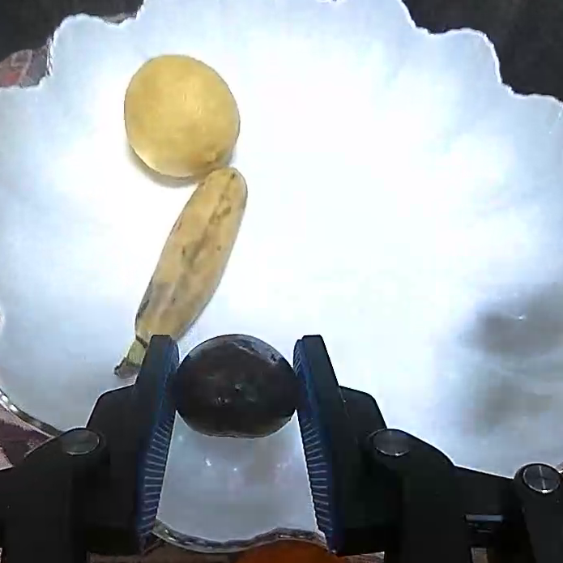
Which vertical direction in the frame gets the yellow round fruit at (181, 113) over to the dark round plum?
down
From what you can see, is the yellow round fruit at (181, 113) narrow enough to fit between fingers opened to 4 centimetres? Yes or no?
No.
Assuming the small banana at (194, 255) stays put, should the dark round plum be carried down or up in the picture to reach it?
up
